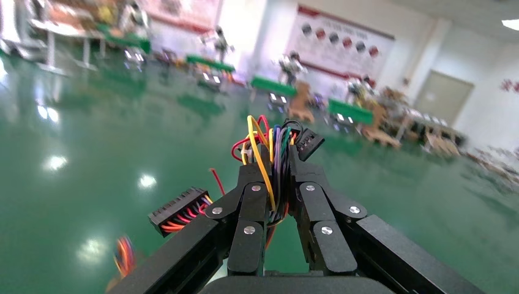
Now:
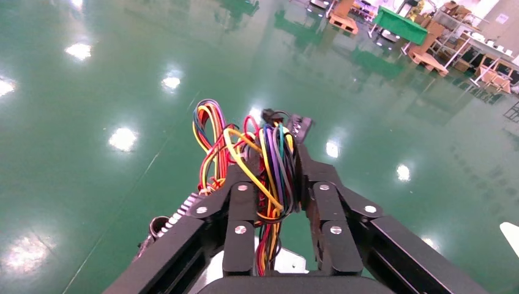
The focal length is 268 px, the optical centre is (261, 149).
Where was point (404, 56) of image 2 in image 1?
[359, 135]
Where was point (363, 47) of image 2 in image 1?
[322, 132]
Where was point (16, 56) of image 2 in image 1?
out of view
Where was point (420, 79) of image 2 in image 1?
[379, 153]
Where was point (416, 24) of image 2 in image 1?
[363, 108]
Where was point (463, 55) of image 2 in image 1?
[411, 128]
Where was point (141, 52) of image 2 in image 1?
[115, 159]
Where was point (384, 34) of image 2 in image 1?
[338, 119]
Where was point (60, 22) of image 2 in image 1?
[39, 141]
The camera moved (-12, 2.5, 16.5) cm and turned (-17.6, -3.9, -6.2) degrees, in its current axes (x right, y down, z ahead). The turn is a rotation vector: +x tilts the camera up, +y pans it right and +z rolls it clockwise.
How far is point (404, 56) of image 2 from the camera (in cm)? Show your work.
Same point in image 1: (359, 135)
Lens distortion: small
With the camera's turn undone = (359, 135) rotated by (17.6, 3.9, 6.2) degrees = (393, 60)
Disparity in x = 393 - 404 = -11 px
Pixels from centre = 393 - 261 = 132 px
Depth = (focal length * move right - pixels from centre * move ahead) / disparity = (268 * (-12) - 132 * 16.5) / (-11) = (-3216 - 2178) / (-11) = -5394 / (-11) = 490.4 cm
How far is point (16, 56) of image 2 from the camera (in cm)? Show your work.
Same point in image 1: out of view, so can't triangulate
Depth by eye ~ 169.8 cm
